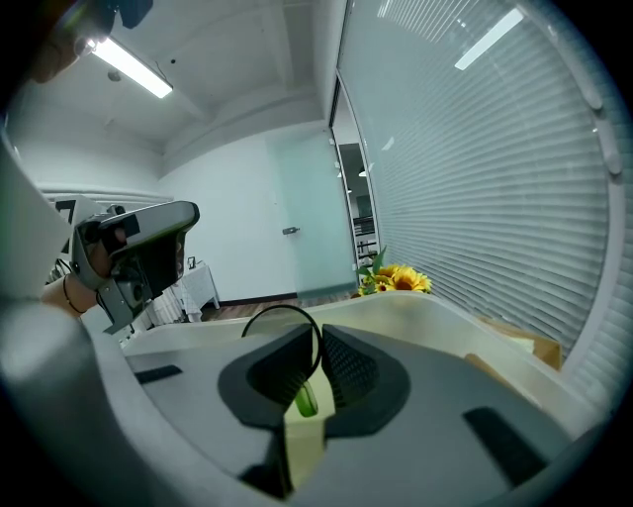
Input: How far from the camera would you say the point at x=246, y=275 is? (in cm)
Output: Approximately 193.6 cm.
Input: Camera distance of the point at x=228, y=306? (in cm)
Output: Looks like 202.8 cm.
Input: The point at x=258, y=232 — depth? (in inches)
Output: It's roughly 71.3 in from the lens.
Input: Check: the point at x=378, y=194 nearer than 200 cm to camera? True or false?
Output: true
